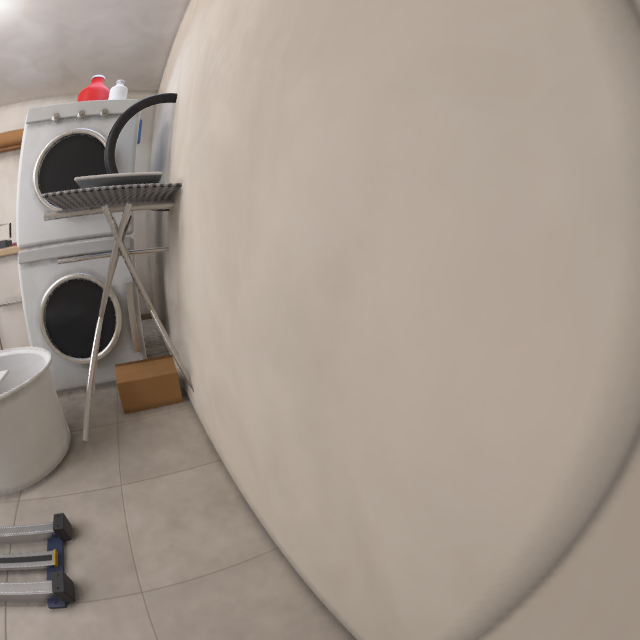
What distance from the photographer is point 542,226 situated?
0.452 feet

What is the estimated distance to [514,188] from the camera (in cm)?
14.7

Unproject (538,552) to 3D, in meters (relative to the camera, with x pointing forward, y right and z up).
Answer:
(0.140, 0.166, -0.177)

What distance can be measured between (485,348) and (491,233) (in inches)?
2.98

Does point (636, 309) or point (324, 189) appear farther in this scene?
point (324, 189)

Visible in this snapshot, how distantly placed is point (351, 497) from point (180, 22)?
291.4 cm

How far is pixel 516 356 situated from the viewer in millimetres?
164

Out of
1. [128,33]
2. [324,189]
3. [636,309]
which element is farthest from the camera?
[128,33]

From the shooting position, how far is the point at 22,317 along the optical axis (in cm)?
128.6

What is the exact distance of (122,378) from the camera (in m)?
1.233

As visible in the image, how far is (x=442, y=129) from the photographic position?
0.581 ft

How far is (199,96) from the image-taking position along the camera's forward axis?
2.410 ft

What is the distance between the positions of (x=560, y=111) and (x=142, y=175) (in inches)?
48.72

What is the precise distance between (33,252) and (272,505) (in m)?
1.686

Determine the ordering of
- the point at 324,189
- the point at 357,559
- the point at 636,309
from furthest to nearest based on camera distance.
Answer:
the point at 357,559 → the point at 324,189 → the point at 636,309

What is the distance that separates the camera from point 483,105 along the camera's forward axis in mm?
146

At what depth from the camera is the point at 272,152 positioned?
0.383 metres

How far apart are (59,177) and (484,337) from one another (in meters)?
1.901

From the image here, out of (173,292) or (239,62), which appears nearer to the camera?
(239,62)

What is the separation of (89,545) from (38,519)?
250 mm

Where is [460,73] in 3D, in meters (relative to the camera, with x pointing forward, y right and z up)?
(0.150, 0.100, 0.175)

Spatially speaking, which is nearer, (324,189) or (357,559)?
(324,189)

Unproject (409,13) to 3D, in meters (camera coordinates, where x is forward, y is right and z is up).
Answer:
(0.160, 0.078, 0.267)
